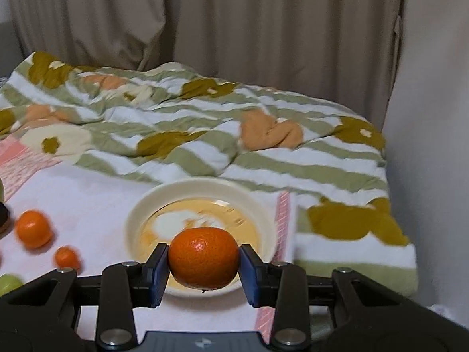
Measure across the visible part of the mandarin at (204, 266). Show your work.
Actual size ≈ 2.8 cm
Opposite edges: (204, 227), (204, 289)
Size in pixels = 289 - 227 = 62 px
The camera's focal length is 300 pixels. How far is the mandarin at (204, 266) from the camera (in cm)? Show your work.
Depth = focal length × actual size / size in pixels = 300 × 2.8 / 62 = 13.5 cm
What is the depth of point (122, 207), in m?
0.453
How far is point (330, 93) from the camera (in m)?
1.373
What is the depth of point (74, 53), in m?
1.506
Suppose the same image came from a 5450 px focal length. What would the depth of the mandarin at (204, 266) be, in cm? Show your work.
Depth = focal length × actual size / size in pixels = 5450 × 2.8 / 62 = 246.1 cm
